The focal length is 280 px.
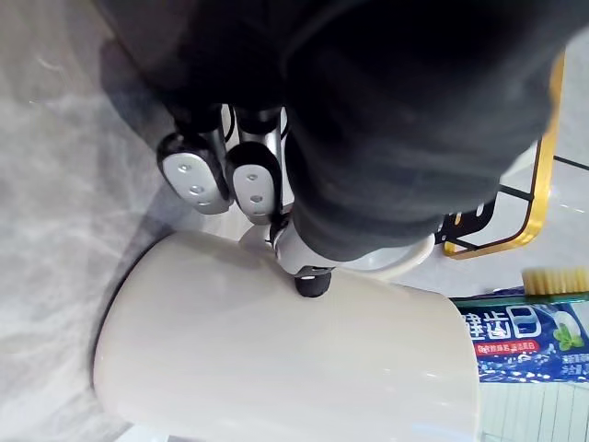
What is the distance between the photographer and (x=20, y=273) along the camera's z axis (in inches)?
2.82

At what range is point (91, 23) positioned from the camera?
0.071 metres

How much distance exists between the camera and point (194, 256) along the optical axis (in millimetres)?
129

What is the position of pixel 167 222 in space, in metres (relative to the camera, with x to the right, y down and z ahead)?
(-0.064, -0.004, 0.133)

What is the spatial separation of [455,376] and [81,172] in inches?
5.80

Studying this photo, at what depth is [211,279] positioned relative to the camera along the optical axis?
0.121m

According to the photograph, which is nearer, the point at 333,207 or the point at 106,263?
the point at 333,207

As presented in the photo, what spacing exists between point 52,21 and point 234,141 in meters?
0.100

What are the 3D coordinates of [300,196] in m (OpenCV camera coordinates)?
(0.000, -0.009, 0.076)

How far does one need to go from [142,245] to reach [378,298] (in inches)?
4.21

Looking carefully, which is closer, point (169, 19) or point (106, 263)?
point (169, 19)

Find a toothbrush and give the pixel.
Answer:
[557, 276]

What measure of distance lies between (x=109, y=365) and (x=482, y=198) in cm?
13.4

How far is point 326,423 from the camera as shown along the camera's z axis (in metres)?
0.108

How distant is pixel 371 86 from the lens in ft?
0.154

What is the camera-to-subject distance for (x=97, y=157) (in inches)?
3.34

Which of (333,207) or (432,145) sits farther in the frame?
(333,207)

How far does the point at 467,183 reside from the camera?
0.200 ft

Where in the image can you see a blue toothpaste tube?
(516, 336)
